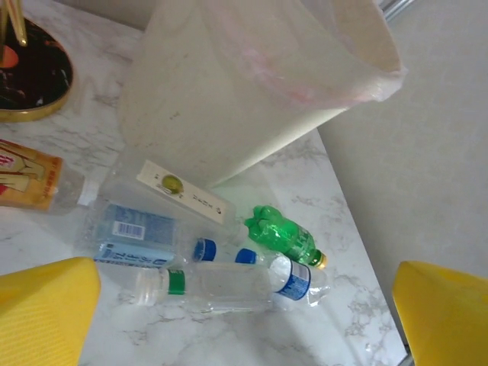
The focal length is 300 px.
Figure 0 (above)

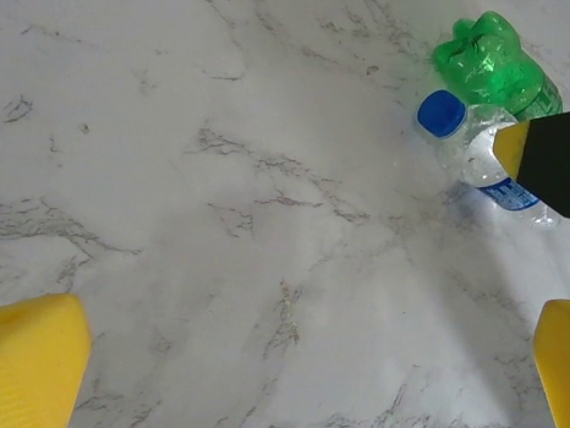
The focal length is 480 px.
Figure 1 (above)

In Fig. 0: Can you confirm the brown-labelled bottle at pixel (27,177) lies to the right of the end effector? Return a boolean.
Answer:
false
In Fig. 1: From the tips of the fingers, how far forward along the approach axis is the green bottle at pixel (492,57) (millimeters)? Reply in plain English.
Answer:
About 280mm, forward only.
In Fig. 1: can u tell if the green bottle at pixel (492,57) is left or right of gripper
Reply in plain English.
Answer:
right
